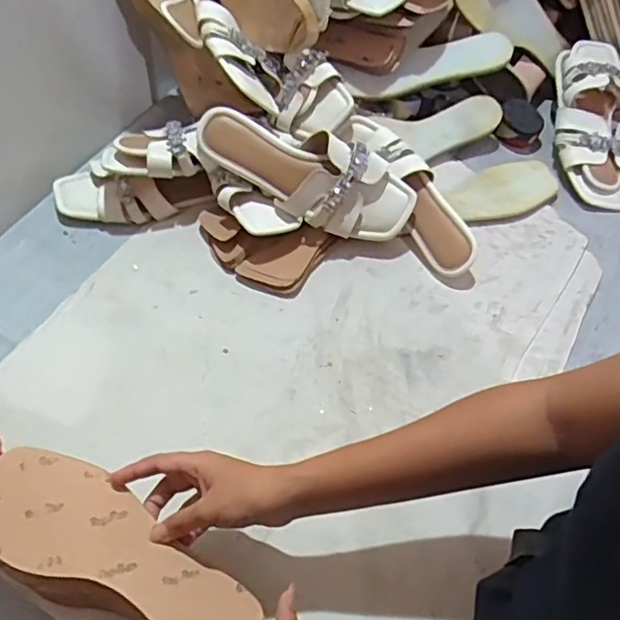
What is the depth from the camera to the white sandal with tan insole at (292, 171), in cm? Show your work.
Edge pixels: (195, 135), (414, 208)
Real size across the view ≈ 25.7 cm
Size in pixels = √((414 - 195)² + (208 - 135)²) = 231 px
Focal length ≈ 590 px
Depth = focal length × real size / size in pixels = 590 × 25.7 / 231 = 65.6 cm
